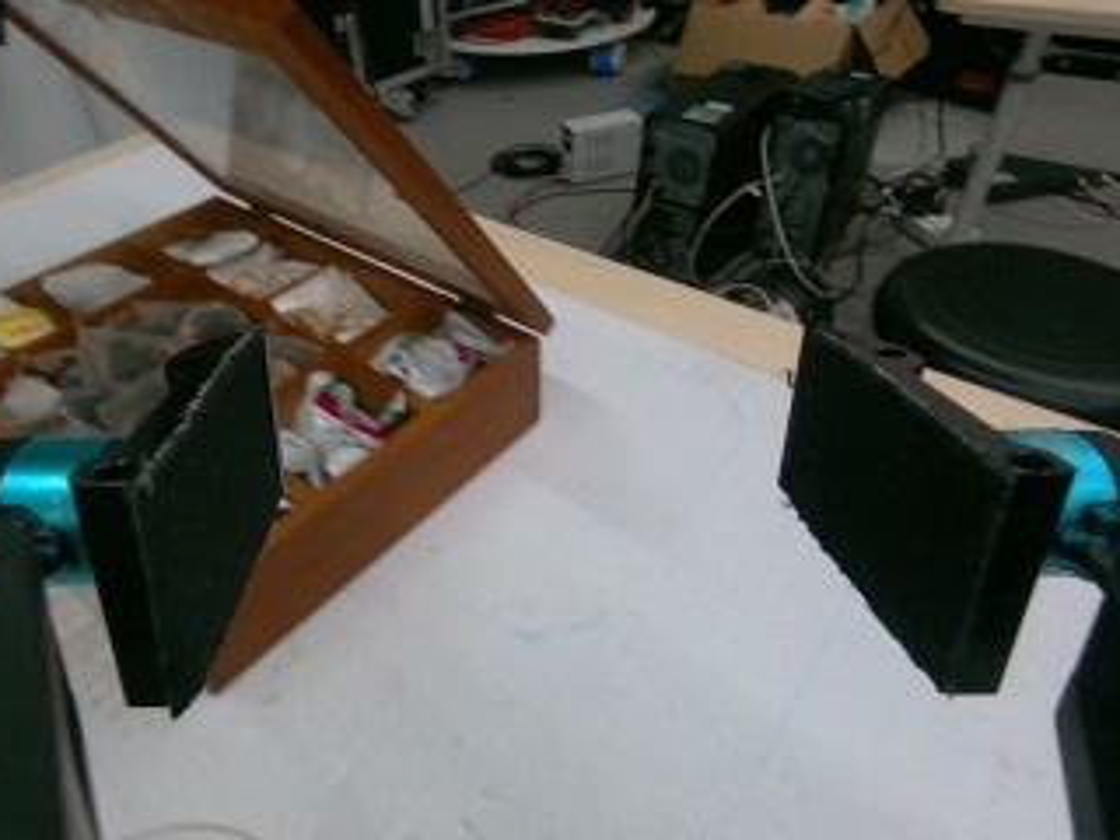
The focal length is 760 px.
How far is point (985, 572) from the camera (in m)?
0.074
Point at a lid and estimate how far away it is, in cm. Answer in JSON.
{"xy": [134, 43], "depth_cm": 29.1}
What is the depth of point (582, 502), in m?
0.341
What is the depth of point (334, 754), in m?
0.261
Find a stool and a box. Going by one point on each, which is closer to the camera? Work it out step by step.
Stool: at (1027, 320), depth ≈ 79.4 cm
Box: at (883, 54), depth ≈ 218.5 cm
Depths: 79.4 < 218.5
Answer: stool
